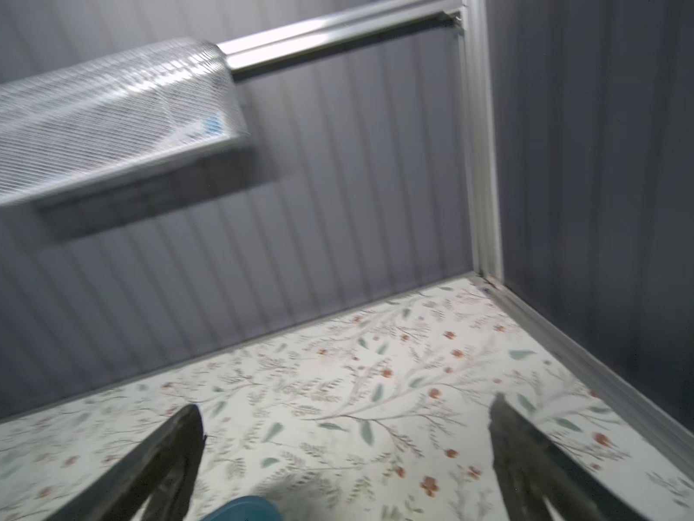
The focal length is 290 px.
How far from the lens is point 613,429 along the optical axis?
0.296 metres

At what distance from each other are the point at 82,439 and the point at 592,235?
804 millimetres

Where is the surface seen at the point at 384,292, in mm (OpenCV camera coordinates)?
(80, 64, 638)

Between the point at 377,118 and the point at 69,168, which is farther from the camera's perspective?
the point at 377,118

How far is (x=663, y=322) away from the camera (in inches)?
12.07

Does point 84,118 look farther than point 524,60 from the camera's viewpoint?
No

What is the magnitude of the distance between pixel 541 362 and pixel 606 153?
24.4cm

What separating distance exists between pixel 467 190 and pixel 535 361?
0.317 m

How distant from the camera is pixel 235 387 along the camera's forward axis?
0.495 metres

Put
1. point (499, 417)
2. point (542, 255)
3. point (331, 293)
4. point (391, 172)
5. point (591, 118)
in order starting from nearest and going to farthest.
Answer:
point (499, 417)
point (591, 118)
point (542, 255)
point (391, 172)
point (331, 293)

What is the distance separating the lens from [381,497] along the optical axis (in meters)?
0.300

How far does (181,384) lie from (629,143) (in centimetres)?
71.1

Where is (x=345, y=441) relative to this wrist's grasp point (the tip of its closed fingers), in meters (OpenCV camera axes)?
(-0.001, 0.158, 0.266)

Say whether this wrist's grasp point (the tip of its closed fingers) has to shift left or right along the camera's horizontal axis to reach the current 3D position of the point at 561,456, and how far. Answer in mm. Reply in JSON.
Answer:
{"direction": "right", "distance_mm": 51}

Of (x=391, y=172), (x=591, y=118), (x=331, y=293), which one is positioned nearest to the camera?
(x=591, y=118)

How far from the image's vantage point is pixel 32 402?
2.067 feet

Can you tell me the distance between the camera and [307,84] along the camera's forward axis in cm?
47.4

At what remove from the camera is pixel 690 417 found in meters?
0.307

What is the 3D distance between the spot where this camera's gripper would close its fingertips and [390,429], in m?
0.305

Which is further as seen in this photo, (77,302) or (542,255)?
(77,302)

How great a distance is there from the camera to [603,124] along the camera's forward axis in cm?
30.6

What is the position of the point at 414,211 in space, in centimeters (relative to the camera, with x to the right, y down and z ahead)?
(13.2, -9.1, 57.8)

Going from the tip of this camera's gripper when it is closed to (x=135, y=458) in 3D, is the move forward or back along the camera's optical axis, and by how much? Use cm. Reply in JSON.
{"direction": "back", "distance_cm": 2.4}

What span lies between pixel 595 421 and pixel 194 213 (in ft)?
2.056

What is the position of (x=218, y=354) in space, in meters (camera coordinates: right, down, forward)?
(-0.261, 0.178, 0.599)

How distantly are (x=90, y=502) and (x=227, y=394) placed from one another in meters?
0.473

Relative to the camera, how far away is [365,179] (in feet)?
1.783
